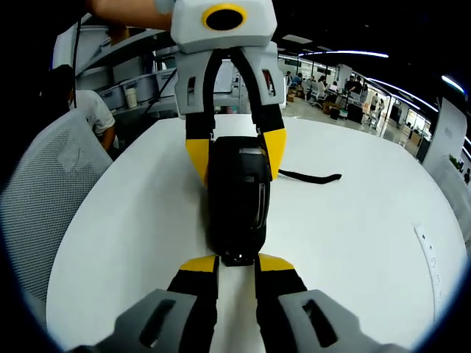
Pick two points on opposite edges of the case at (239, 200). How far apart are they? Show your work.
Actual size ~ 4.1 cm
Opposite edges: (208, 202), (268, 199)
Size in the image = sqrt((268 - 208)**2 + (202 - 199)**2) = 60 px
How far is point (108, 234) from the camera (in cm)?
12.9
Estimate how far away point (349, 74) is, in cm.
353.0
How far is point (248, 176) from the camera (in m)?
0.094
